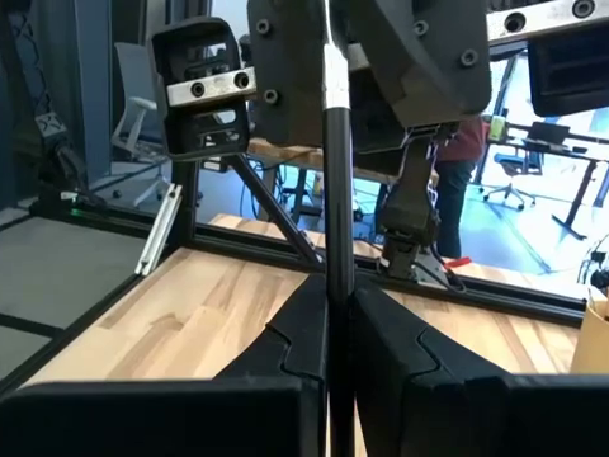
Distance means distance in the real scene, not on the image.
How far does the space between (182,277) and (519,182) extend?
4.60 metres

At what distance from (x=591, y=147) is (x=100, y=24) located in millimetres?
4504

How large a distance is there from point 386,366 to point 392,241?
602 mm

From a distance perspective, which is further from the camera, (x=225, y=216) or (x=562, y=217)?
(x=562, y=217)

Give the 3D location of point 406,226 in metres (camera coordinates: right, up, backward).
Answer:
(0.153, 0.003, -0.618)

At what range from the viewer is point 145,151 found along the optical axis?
284.6cm

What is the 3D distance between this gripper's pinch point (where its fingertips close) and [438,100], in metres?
0.07

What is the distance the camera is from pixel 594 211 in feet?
13.58

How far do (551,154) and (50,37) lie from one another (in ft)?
14.04

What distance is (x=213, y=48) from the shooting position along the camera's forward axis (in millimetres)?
178

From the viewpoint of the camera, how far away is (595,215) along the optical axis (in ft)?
13.49

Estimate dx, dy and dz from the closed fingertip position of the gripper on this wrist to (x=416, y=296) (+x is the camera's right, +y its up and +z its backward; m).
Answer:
(0.168, -0.090, -0.549)

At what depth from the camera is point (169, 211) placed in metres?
0.64

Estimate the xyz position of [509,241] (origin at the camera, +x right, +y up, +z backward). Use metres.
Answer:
(1.671, -0.108, -3.352)

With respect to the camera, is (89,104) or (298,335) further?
(89,104)

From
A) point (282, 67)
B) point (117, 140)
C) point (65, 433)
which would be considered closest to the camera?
point (65, 433)

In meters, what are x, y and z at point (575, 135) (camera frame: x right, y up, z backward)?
(2.687, 0.925, -4.047)

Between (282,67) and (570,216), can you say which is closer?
(282,67)

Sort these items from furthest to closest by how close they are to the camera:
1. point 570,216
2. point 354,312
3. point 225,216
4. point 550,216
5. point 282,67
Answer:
point 550,216, point 570,216, point 225,216, point 282,67, point 354,312

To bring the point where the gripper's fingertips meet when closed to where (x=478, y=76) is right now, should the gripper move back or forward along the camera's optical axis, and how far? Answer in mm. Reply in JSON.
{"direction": "forward", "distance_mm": 20}

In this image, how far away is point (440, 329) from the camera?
577mm

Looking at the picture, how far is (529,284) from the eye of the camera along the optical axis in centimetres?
73.4

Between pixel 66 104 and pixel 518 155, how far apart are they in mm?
4179

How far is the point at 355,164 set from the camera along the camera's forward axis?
0.877 ft

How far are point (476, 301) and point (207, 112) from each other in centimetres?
59.1

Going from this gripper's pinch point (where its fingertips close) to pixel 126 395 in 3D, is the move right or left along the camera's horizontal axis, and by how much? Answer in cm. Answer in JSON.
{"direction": "left", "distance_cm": 2.5}

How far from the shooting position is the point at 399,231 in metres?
0.64
